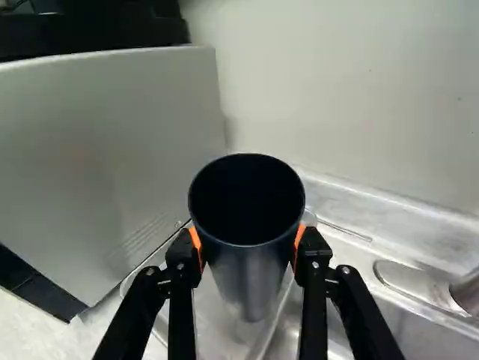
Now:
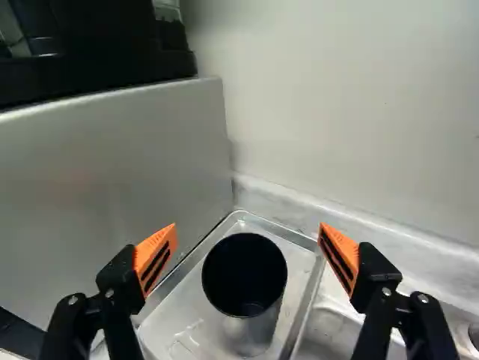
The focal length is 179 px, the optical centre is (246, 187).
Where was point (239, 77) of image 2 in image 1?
[233, 50]
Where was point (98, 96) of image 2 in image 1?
[96, 54]
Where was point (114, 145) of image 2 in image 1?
[112, 104]
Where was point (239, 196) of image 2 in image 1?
hidden
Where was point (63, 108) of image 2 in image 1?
[65, 62]
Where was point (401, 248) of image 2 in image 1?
[387, 214]
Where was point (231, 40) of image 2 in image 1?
[224, 12]
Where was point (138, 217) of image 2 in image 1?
[137, 180]
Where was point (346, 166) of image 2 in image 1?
[336, 137]
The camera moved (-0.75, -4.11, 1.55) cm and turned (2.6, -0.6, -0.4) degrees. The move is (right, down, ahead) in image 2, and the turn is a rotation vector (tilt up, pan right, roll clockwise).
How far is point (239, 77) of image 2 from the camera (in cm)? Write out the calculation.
Same point in image 1: (233, 50)
Lens distortion: small
Without the rotation = (233, 50) rotated by (-2.6, 0.6, 0.4) degrees = (236, 62)
Disparity in y = 62 - 77 = -15 px
Pixels from centre = 62 - 187 = -125 px
Depth = (focal length * move down - pixels from centre * move ahead) / disparity = (179 * (-4.11) - (-125) * 1.55) / (-15) = (-735.69 - (-193.75)) / (-15) = -541.94 / (-15) = 36.1 cm
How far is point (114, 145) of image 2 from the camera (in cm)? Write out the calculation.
Same point in image 1: (112, 104)
Lens distortion: small
Without the rotation = (112, 104) rotated by (-2.6, 0.6, 0.4) degrees = (118, 113)
Disparity in y = 113 - 145 = -32 px
Pixels from centre = 113 - 187 = -74 px
Depth = (focal length * move down - pixels from centre * move ahead) / disparity = (179 * (-4.11) - (-74) * 1.55) / (-32) = (-735.69 - (-114.7)) / (-32) = -620.99 / (-32) = 19.4 cm
